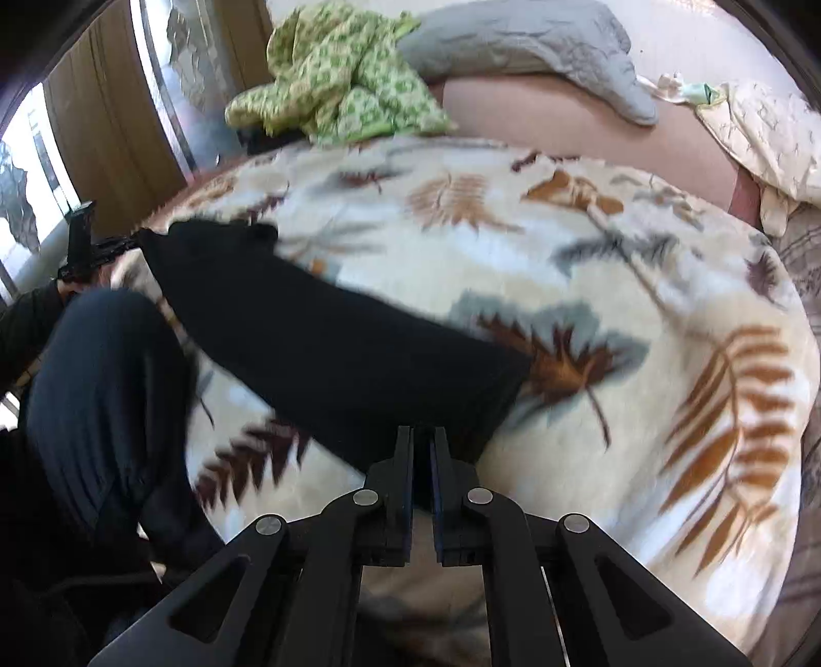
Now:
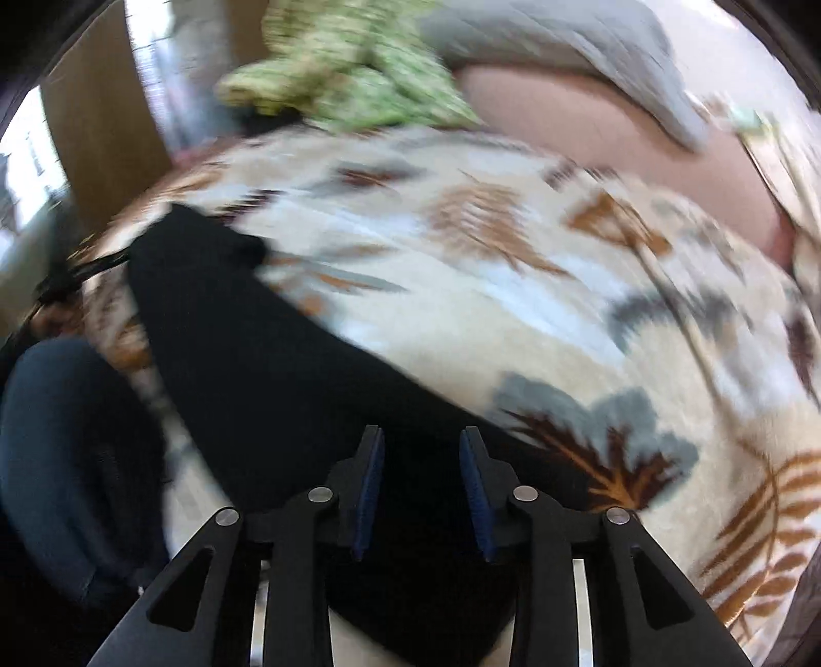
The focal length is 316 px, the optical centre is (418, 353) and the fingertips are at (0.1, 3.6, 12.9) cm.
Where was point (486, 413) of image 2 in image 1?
[447, 317]
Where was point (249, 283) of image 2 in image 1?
[268, 254]
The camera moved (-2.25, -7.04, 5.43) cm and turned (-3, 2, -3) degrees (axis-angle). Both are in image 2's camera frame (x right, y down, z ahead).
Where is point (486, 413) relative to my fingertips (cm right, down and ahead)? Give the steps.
Match in image 1: (447, 317)
Lens distortion: small
Corrected for the turn = (447, 317) rotated by (3, -2, 3) degrees = (438, 302)
Parallax in y = 302 - 413 = -111 px
Pixels from centre = 302 - 353 = -51 px
Depth = (focal length · move down - pixels from centre · move ahead) / parallax = (316 · (-7.04) - (-51) · 5.43) / (-111) = (-2224.64 - (-276.93)) / (-111) = -1947.71 / (-111) = 17.5 cm
Right of the camera ≈ 3.9 cm
Down from the camera ≈ 3.5 cm
From the fingertips = (right, down, depth) - fingertips = (3.9, 3.5, 17.5) - (0.1, 3.6, 12.9) = (3.8, -0.1, 4.6) cm
Is that point where the fingertips would close? no
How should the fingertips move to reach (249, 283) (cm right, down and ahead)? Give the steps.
Match in image 1: (268, 254)
Lens distortion: too large to triangulate
Depth ≈ 22.9 cm
Right of the camera ≈ -13.9 cm
Down from the camera ≈ -5.7 cm
From the fingertips = (right, down, depth) - fingertips = (-13.9, -5.7, 22.9) - (0.1, 3.6, 12.9) = (-14.0, -9.3, 10.0) cm
Is that point where the fingertips would close? no
